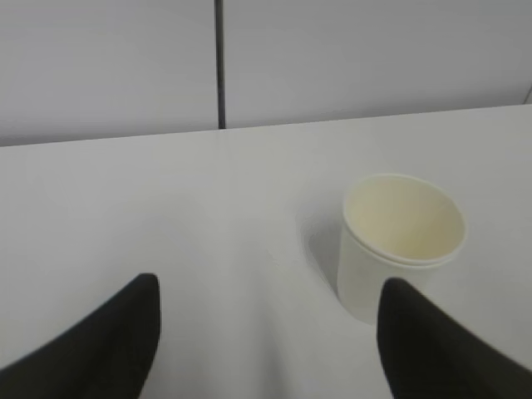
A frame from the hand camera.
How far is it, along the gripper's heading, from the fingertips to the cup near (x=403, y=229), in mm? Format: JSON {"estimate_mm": 157}
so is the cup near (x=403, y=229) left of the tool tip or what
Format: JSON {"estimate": false}
